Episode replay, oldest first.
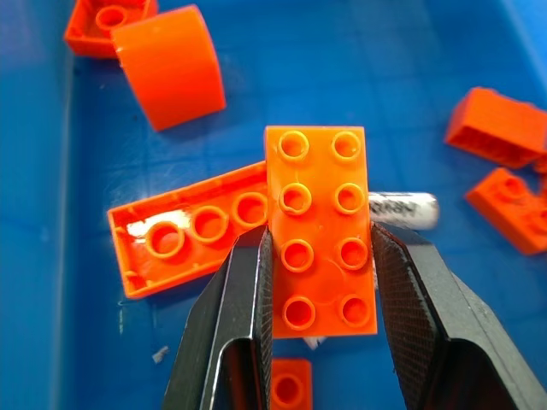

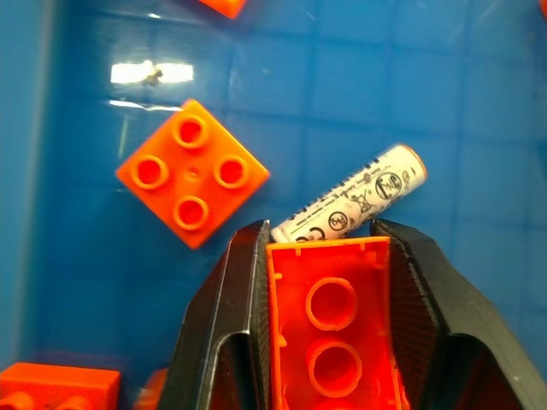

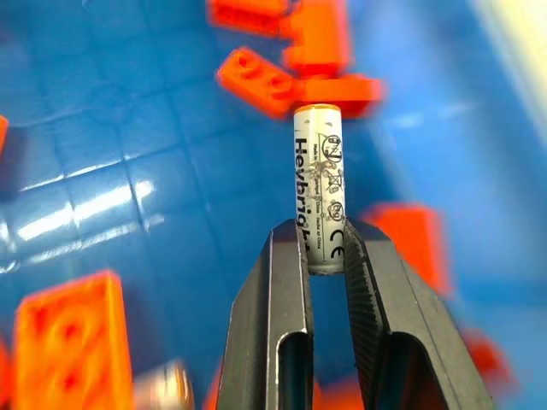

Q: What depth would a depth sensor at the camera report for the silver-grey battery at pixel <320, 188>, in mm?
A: 93mm
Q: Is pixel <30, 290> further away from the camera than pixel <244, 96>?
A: no
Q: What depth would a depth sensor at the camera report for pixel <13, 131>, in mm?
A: 137mm
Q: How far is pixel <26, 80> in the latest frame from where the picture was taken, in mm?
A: 143mm
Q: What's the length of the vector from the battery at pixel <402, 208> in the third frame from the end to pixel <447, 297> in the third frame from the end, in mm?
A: 78mm
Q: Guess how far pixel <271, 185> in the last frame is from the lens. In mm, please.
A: 136mm
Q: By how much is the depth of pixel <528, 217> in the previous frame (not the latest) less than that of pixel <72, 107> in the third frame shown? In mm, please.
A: 23mm
